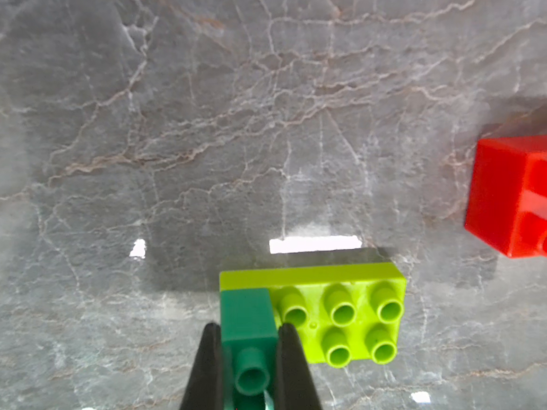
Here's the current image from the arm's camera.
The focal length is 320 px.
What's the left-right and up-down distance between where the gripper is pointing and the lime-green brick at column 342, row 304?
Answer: right by 1.1 inches, up by 0.5 inches
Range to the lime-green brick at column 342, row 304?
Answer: 3.7 inches
